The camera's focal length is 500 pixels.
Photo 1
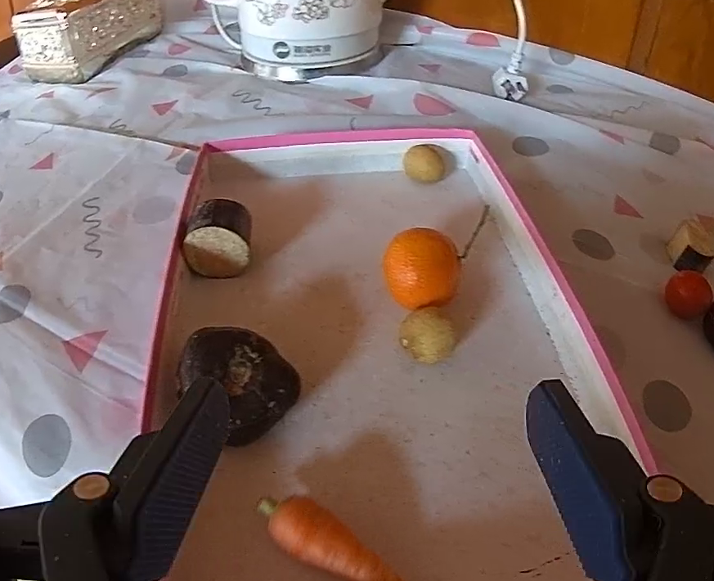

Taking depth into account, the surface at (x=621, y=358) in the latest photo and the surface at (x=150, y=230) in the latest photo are 28 cm apart.
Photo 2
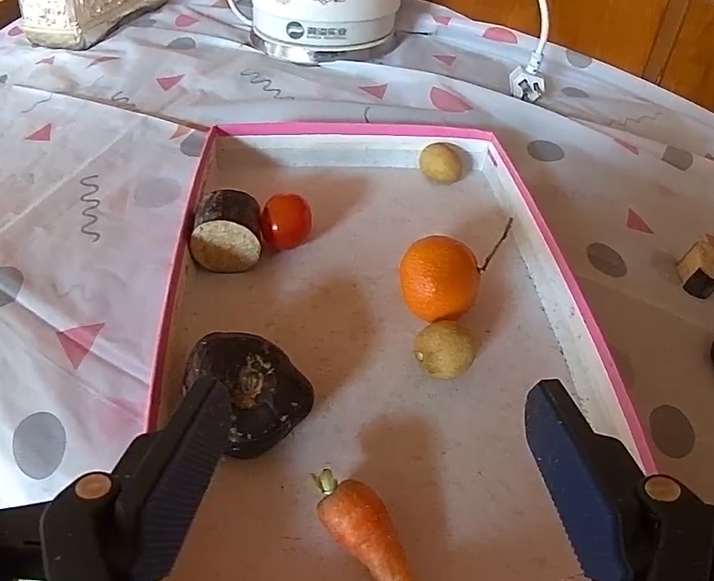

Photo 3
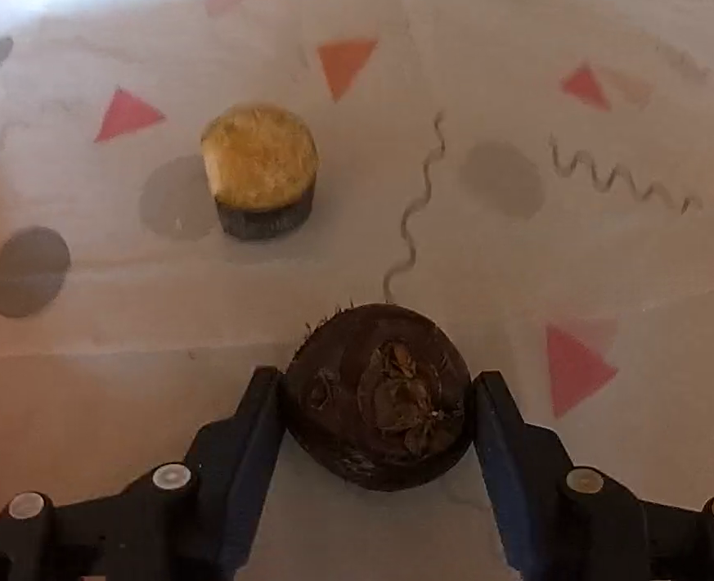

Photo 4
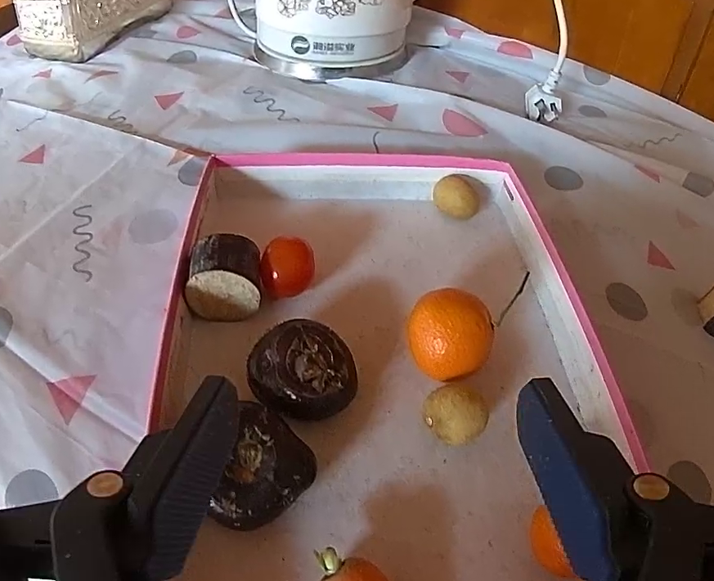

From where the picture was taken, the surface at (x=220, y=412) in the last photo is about 11 cm away.
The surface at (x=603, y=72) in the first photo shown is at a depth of 46 cm.
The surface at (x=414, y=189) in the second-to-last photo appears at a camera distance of 15 cm.
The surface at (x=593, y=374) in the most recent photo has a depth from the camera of 21 cm.
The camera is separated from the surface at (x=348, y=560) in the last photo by 15 cm.
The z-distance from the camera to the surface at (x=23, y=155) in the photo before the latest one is 14 cm.
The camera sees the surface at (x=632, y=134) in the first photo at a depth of 38 cm.
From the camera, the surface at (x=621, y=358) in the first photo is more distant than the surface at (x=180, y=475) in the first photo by 14 cm.
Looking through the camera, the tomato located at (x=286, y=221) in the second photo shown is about 25 cm away.
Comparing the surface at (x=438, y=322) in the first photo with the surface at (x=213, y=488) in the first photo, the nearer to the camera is the surface at (x=213, y=488) in the first photo.
